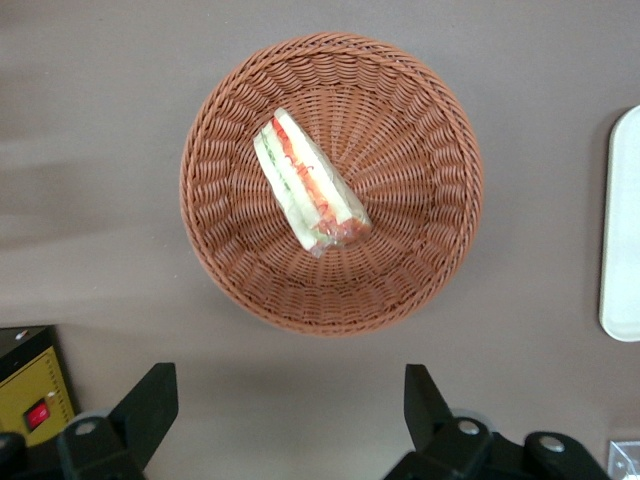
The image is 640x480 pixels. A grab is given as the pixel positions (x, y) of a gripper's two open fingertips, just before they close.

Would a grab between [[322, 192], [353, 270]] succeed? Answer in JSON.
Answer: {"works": false, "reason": "slips"}

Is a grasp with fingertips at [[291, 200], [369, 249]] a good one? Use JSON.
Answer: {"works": false, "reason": "slips"}

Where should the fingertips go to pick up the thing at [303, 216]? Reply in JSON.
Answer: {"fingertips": [[270, 222], [349, 165]]}

